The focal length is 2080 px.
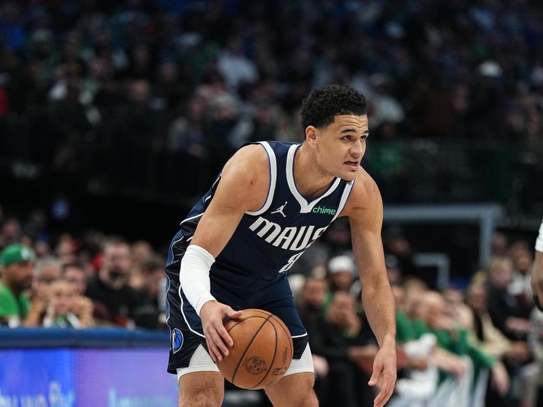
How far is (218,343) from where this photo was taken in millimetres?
9500

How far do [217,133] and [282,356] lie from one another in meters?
19.6

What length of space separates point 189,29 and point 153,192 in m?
6.03

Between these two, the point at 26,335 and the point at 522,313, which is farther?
the point at 522,313

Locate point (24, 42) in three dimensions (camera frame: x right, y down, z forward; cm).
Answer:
(-380, -248, 3203)

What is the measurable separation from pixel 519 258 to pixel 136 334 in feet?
44.1

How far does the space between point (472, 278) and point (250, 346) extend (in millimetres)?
23009

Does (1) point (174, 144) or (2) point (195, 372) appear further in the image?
(1) point (174, 144)

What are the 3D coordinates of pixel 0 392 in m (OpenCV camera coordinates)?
(-1.81, 1.26, 13.88)

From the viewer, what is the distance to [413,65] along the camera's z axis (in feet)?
131

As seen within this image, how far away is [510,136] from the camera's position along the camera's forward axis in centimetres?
3706

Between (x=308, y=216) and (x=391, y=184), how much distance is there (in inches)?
864

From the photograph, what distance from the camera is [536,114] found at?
3881 centimetres

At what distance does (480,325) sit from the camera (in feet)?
85.0

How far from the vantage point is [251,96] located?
33187mm

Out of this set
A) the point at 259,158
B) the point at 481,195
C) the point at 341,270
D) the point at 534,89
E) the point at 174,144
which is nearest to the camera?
the point at 259,158

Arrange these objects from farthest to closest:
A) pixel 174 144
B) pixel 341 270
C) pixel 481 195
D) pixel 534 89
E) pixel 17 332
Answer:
pixel 534 89
pixel 481 195
pixel 174 144
pixel 341 270
pixel 17 332

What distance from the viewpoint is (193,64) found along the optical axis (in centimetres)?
3347

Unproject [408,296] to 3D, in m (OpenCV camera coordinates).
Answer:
(1.56, 1.05, 23.67)

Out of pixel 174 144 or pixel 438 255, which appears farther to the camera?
pixel 438 255

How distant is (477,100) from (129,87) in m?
10.1

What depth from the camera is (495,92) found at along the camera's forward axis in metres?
38.5

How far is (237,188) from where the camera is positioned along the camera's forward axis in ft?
34.0
